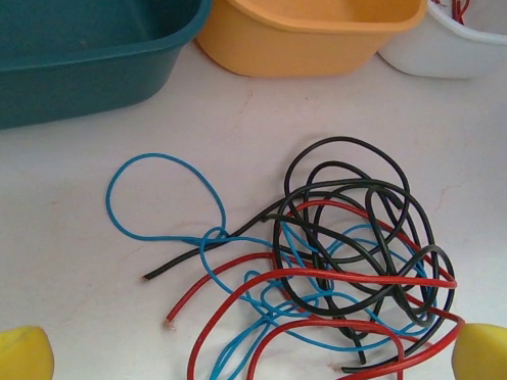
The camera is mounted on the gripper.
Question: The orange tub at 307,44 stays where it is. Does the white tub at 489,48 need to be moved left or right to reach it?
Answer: Left.

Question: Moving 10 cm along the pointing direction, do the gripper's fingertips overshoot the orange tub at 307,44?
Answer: Nope.

